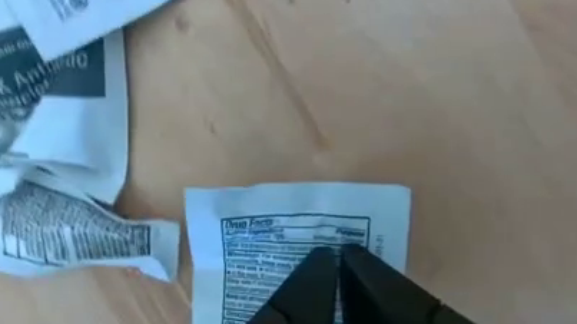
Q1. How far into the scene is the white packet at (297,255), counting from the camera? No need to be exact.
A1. About 4 inches

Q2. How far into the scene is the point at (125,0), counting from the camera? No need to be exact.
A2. About 3 inches

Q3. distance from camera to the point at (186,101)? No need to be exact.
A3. About 3 inches

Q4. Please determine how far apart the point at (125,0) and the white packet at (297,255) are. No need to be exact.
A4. About 2 inches

